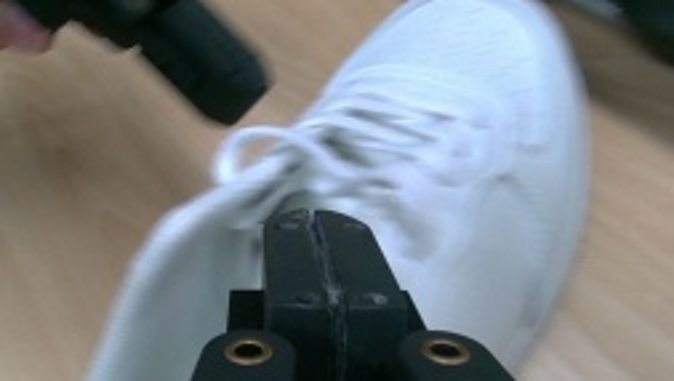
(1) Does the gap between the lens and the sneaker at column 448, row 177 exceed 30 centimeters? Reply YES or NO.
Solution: NO.
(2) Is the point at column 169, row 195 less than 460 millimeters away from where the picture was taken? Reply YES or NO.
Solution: YES.
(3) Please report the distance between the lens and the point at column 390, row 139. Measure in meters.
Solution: Roughly 0.183 meters.
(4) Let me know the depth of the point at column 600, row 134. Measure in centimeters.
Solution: Roughly 25.6 centimeters.
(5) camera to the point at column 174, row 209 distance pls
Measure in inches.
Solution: Roughly 10.4 inches.
